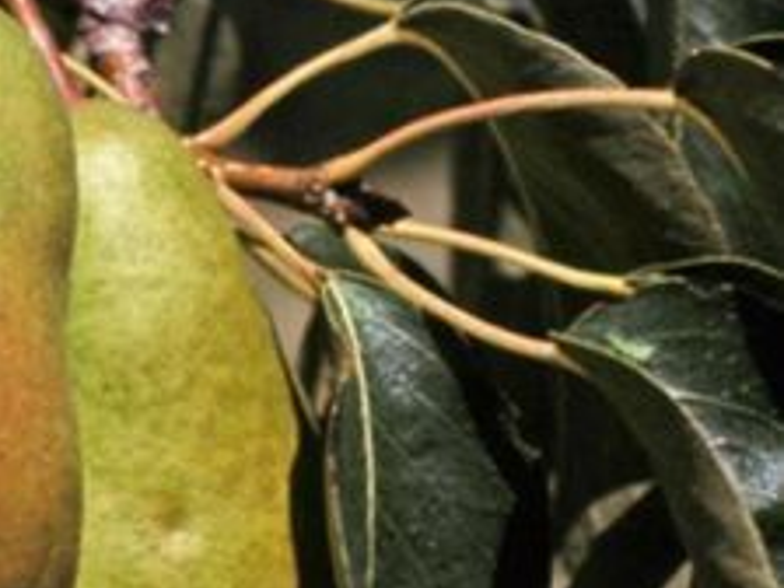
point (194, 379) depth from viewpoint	24.2 in
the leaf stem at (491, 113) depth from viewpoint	25.7 in
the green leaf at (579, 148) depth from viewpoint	25.6 in
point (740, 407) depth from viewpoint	24.1 in
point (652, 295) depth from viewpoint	24.6 in
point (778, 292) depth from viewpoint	24.5 in
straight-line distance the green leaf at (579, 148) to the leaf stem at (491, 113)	0.5 in
